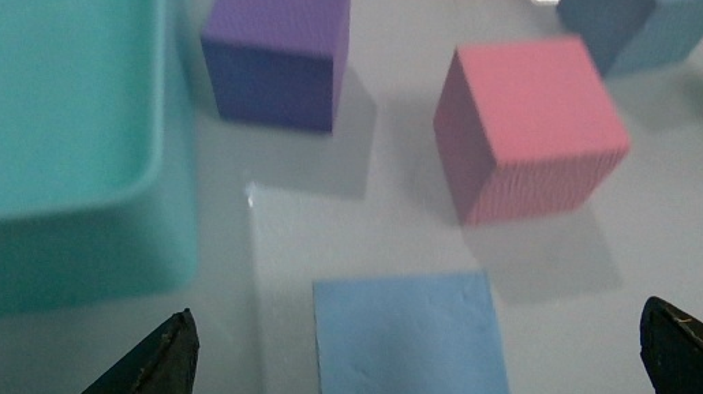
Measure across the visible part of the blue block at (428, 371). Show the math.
Actual size ≈ 5.9 cm
Edges: (320, 378), (504, 367)
Size in the image = √((504 - 320)² + (378 - 367)²) = 184 px
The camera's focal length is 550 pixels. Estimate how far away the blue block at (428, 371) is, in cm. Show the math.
Distance = focal length · actual size / size in the image = 550 · 5.9 / 184 = 17.6 cm
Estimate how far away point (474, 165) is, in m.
0.235
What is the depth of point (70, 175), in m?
0.264
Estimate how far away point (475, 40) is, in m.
0.330
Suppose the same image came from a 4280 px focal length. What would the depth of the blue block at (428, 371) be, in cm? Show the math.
Distance = focal length · actual size / size in the image = 4280 · 5.9 / 184 = 137.2 cm
